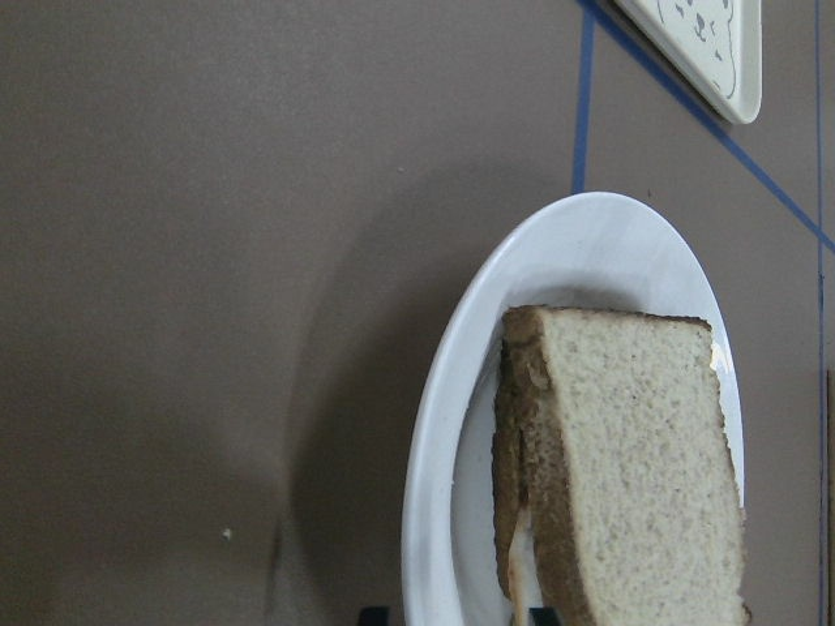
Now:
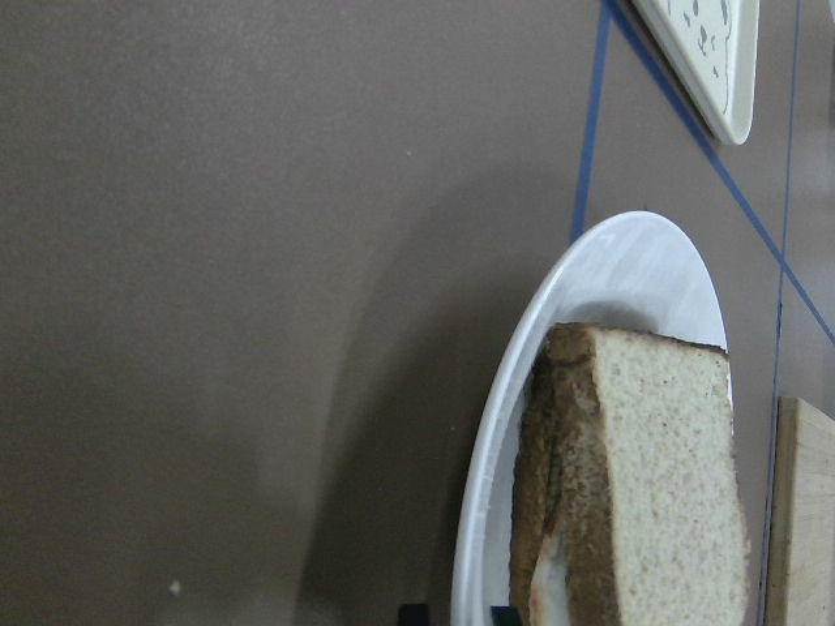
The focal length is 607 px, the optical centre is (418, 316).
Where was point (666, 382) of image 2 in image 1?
[634, 356]
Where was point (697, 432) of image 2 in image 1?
[675, 403]
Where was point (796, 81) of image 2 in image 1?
[823, 49]
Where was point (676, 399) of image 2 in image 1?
[648, 372]
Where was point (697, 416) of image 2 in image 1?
[675, 387]
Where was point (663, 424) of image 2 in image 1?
[632, 397]
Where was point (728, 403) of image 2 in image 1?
[715, 373]
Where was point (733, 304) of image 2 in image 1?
[760, 281]
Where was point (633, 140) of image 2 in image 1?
[624, 131]
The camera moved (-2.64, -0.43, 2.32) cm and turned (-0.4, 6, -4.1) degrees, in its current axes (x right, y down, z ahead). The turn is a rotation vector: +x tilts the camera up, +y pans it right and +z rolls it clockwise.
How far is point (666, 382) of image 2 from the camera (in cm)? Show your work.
Same point in image 1: (634, 356)
Lens distortion: small
With the camera's turn undone = (634, 356) rotated by (0.4, -6, 4.1) degrees = (562, 363)
Parallax in x = 562 - 666 = -104 px
Pixels from centre = 562 - 418 = 144 px
Depth = (focal length · move right - pixels from centre · move ahead) / parallax = (607 · (-2.64) - 144 · 2.32) / (-104) = (-1602.48 - 334.08) / (-104) = -1936.56 / (-104) = 18.6 cm
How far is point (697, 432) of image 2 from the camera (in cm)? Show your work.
Same point in image 1: (675, 403)
Lens distortion: small
With the camera's turn undone = (675, 403) rotated by (0.4, -6, 4.1) degrees = (596, 411)
Parallax in x = 596 - 697 = -101 px
Pixels from centre = 596 - 418 = 178 px
Depth = (focal length · move right - pixels from centre · move ahead) / parallax = (607 · (-2.64) - 178 · 2.32) / (-101) = (-1602.48 - 412.96) / (-101) = -2015.44 / (-101) = 20.0 cm
